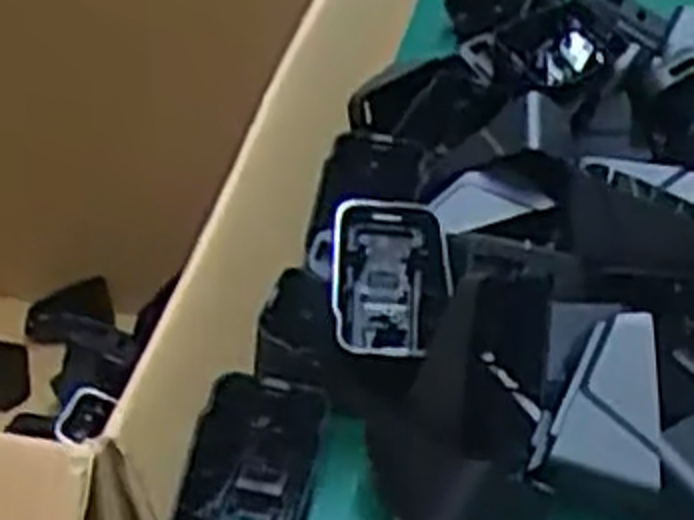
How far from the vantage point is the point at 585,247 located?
1.690ft

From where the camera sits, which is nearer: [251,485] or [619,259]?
[251,485]

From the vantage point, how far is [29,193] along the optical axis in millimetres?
880

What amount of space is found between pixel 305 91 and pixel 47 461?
643 millimetres

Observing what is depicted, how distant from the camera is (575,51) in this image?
620 millimetres

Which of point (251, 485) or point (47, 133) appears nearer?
point (251, 485)

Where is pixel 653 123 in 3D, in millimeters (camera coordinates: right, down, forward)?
(143, -64, 580)

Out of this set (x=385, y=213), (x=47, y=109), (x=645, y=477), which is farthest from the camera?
(x=47, y=109)

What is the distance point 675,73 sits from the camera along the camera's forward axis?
1.812 feet

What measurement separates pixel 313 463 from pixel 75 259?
514mm

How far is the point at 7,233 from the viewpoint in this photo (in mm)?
898

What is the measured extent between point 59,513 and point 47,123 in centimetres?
49.8

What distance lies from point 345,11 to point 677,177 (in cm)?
40.8

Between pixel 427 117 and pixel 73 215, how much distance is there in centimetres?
37.1

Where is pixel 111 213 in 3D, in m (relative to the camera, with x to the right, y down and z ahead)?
(-0.164, -0.033, 0.882)

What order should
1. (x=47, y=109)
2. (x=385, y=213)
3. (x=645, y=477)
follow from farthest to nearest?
(x=47, y=109) → (x=385, y=213) → (x=645, y=477)

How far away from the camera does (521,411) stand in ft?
1.495

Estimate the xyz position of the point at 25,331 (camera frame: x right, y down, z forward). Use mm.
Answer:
(-231, 51, 913)

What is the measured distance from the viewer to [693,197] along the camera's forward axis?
54.3cm

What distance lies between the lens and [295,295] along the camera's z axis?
482mm

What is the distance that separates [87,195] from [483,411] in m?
0.481

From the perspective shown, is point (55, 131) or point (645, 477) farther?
point (55, 131)

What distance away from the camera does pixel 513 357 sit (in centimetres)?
46.2
